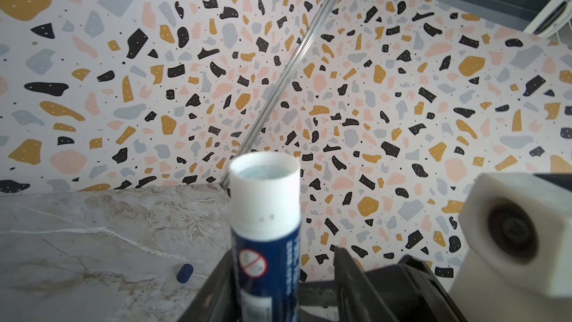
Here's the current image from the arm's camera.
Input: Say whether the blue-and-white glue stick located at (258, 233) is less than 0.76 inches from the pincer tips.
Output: nope
